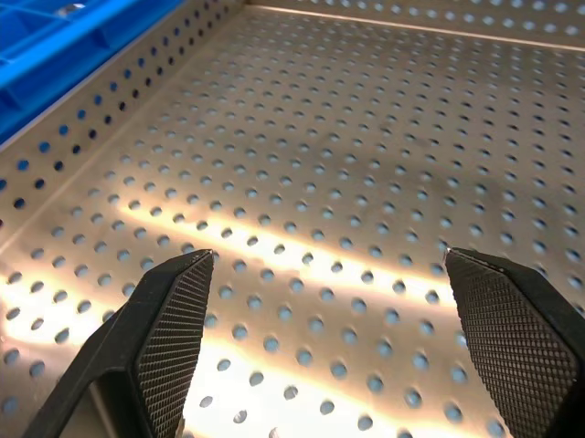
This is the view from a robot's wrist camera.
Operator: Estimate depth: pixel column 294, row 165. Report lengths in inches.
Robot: The camera is 9.7 inches from pixel column 294, row 165.
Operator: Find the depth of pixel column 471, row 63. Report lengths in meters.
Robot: 0.311 meters or so.
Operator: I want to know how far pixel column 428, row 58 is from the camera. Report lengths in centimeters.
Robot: Depth: 31.8 centimeters.
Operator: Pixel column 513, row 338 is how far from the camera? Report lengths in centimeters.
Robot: 7.2 centimeters.
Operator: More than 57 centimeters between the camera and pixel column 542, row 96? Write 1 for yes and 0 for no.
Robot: 0
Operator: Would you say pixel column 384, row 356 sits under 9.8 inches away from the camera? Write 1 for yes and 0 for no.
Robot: 1
